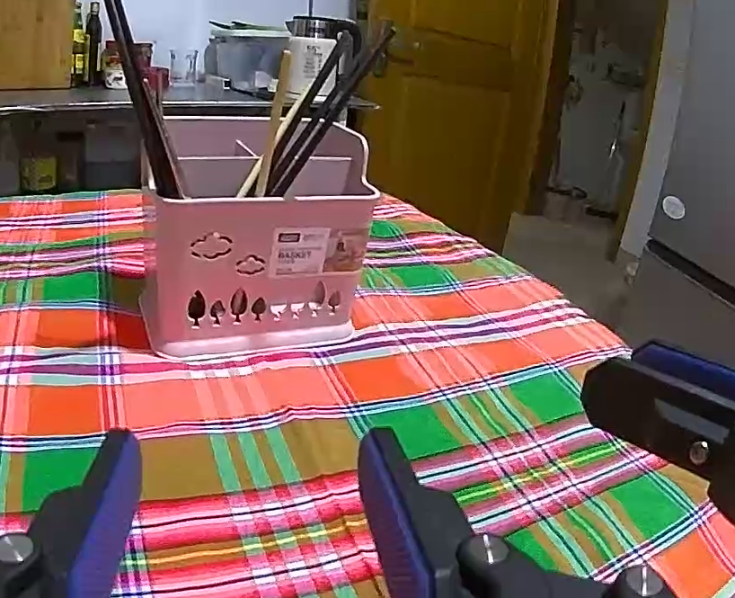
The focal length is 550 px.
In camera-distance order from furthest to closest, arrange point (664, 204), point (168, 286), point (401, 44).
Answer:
1. point (401, 44)
2. point (664, 204)
3. point (168, 286)

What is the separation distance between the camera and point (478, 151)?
1.997 metres

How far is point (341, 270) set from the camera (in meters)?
0.373

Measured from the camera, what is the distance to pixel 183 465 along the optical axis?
260mm

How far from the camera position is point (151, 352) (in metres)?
0.341

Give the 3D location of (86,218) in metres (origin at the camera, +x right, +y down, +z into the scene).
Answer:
(-0.303, -0.089, 0.542)

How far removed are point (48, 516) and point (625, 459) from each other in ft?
1.131

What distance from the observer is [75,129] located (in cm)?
140.3

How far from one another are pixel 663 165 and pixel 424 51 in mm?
1779

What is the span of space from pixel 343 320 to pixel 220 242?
0.115 metres

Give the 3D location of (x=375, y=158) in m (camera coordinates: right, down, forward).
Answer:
(0.034, -0.446, 1.741)

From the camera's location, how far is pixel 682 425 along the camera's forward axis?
11.0cm

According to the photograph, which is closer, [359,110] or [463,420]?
[463,420]

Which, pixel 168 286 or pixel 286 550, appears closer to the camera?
pixel 286 550

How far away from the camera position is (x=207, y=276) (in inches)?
12.88

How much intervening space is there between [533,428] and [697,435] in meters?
0.241

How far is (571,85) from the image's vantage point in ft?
11.277

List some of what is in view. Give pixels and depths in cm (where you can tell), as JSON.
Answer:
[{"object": "pale wooden utensil", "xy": [275, 122]}, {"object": "pale pink plastic utensil basket", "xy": [261, 257], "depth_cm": 33.8}]
